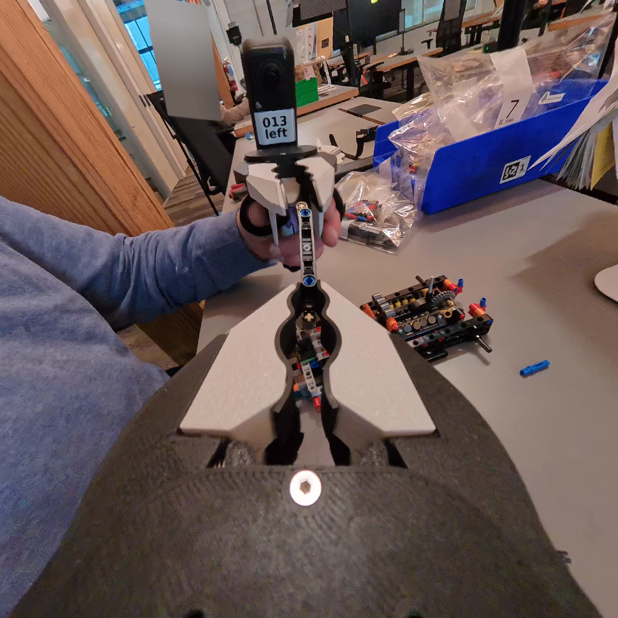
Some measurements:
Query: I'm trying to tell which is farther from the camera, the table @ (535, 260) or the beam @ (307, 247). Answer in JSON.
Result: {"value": "table"}
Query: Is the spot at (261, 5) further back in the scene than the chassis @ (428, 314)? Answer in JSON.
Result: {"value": true}
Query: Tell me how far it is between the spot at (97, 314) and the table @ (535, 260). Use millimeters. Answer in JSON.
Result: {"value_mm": 517}
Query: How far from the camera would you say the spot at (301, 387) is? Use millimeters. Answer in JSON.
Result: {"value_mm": 240}
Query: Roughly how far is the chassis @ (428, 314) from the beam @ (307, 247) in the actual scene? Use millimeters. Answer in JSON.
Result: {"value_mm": 168}
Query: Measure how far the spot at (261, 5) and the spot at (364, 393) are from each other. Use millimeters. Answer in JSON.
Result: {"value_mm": 7536}
